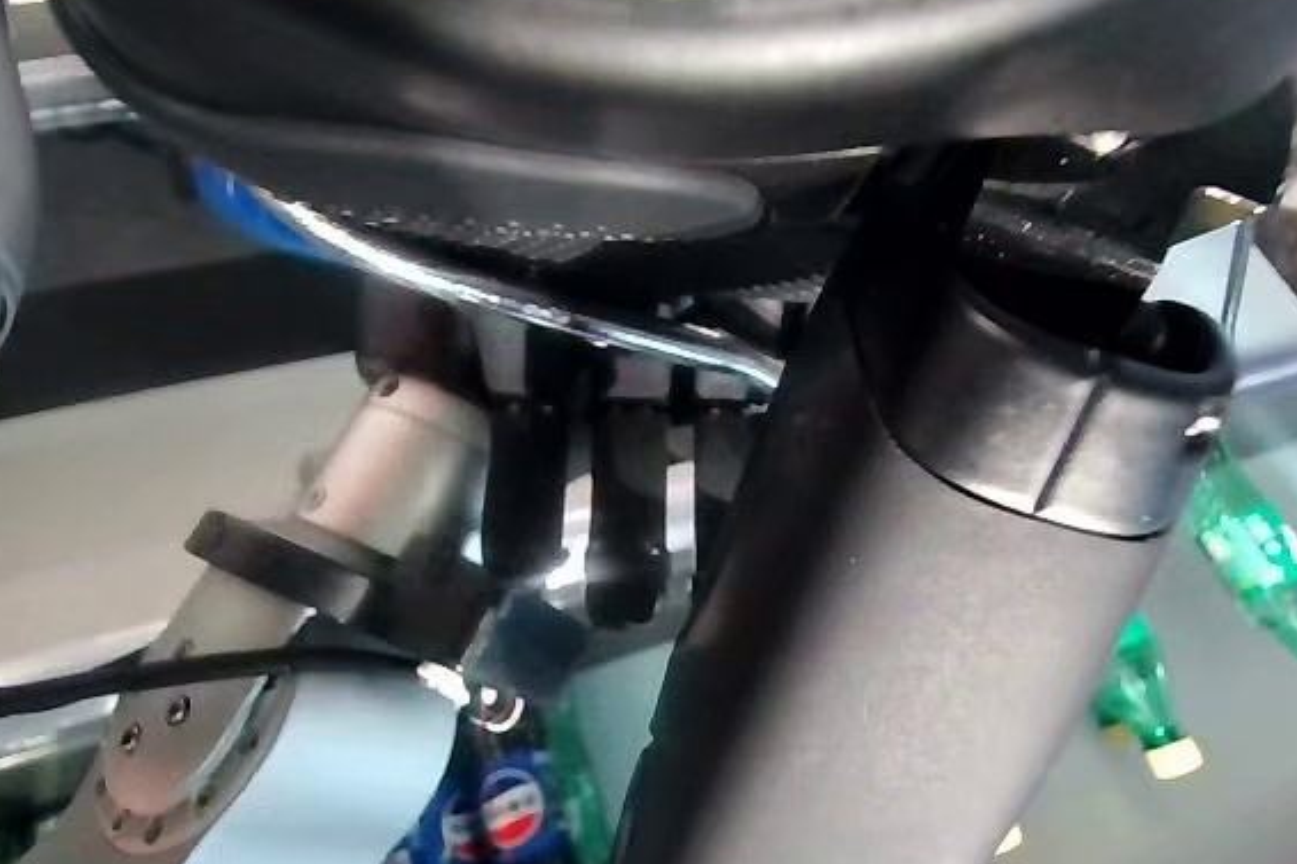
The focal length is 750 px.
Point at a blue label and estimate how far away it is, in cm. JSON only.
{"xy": [525, 833], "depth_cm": 50.7}
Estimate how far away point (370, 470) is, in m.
0.20
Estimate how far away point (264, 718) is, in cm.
15.8
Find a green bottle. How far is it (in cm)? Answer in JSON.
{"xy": [1259, 553], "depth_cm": 50.9}
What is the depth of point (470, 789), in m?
0.53
